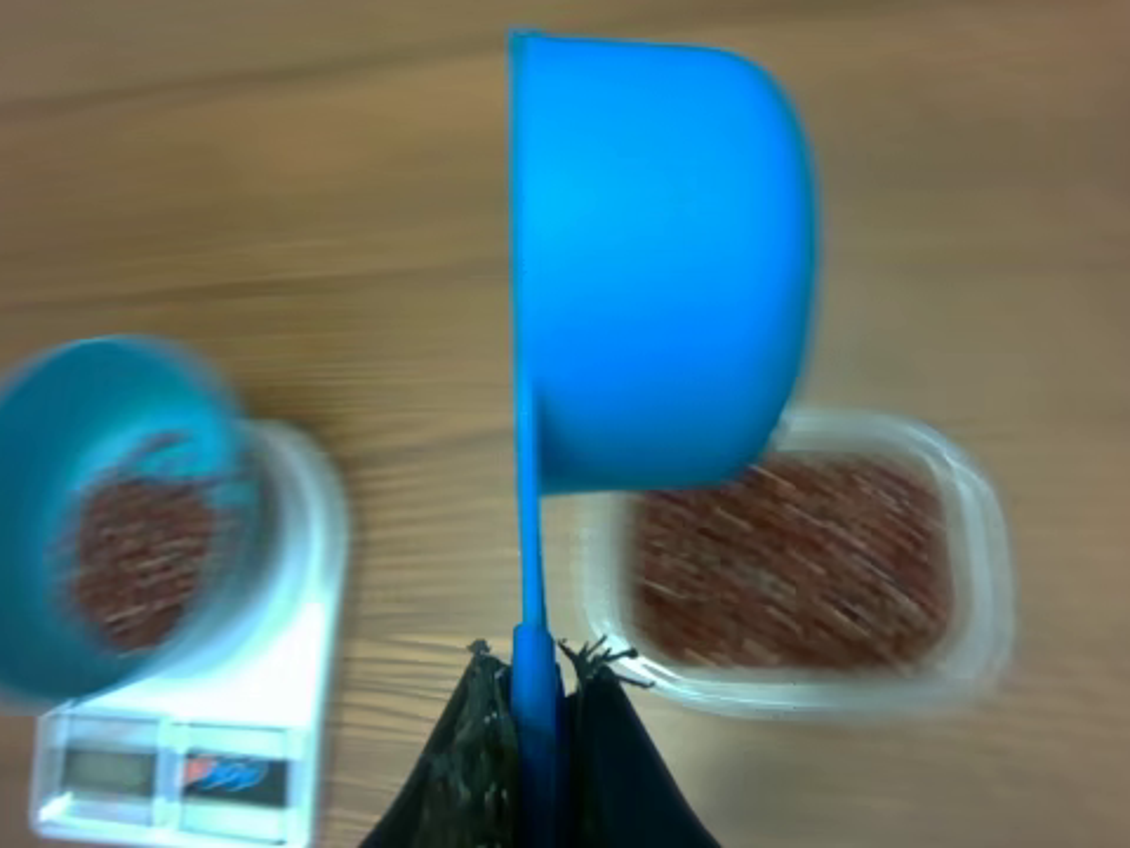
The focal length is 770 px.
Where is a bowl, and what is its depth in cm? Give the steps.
Location: (116, 389)
Edge pixels: (37, 358), (128, 682)
Size in the image = √((128 - 37)² + (682 - 358)²) = 337 px
Real size ≈ 16.5 cm
Distance = focal length × real size / size in the image = 770 × 16.5 / 337 = 37.7 cm
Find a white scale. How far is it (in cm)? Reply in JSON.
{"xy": [180, 757], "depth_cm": 39.0}
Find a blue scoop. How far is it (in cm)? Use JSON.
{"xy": [660, 163], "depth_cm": 10.6}
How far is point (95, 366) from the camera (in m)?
0.381
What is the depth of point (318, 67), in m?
0.533
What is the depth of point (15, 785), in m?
0.423
